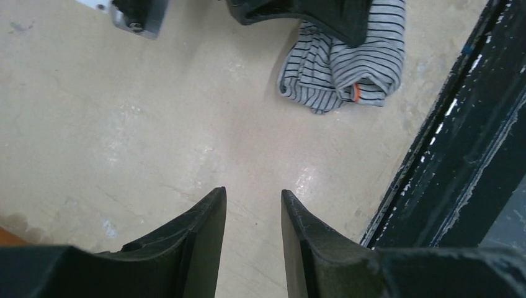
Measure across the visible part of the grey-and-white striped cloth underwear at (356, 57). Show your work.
True span: about 9.5 cm
Edges: (286, 57), (404, 57)
Apparent span = 404 - 286 = 118 px
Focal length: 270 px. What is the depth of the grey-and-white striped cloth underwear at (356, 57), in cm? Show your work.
Distance = focal length * true span / apparent span = 270 * 9.5 / 118 = 21.7 cm
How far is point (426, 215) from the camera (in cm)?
28.5
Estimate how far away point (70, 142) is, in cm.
24.5
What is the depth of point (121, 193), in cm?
25.9
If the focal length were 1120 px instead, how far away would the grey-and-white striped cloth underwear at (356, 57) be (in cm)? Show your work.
Distance = focal length * true span / apparent span = 1120 * 9.5 / 118 = 90.2 cm
